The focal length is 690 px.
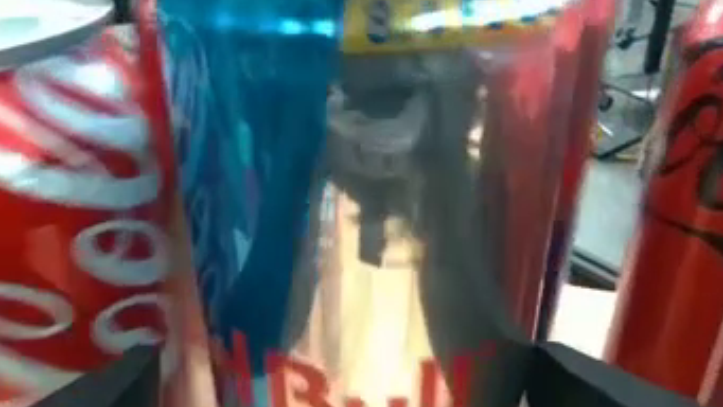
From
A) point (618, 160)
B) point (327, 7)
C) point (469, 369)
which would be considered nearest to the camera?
point (327, 7)

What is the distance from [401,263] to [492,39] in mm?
27

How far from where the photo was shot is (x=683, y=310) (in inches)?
6.20

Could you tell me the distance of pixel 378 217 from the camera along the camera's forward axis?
8.0 centimetres

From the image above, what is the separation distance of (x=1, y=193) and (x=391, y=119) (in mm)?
52

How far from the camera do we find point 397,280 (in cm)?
8.3

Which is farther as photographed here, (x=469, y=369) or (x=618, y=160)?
(x=618, y=160)

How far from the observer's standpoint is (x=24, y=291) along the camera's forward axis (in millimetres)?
93

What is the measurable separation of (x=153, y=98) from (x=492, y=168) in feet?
0.183

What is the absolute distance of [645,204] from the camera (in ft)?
0.546

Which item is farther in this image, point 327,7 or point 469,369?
point 469,369

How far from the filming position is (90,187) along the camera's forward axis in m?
0.096

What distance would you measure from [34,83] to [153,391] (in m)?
0.046

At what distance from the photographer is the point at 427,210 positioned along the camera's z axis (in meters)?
0.080

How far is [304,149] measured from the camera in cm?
7.7

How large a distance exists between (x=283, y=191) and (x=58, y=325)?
0.045 meters

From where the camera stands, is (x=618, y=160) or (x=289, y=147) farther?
(x=618, y=160)

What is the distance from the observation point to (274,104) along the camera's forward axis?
7.5 cm

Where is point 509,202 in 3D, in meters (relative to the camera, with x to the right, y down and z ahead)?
(0.017, 0.000, 0.085)

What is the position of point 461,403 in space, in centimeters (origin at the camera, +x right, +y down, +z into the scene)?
(1.4, 2.8, 9.5)

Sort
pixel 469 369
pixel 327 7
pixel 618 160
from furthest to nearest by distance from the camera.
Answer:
1. pixel 618 160
2. pixel 469 369
3. pixel 327 7

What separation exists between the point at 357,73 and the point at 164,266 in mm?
58

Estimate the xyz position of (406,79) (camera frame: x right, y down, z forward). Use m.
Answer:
(0.004, -0.013, 0.073)
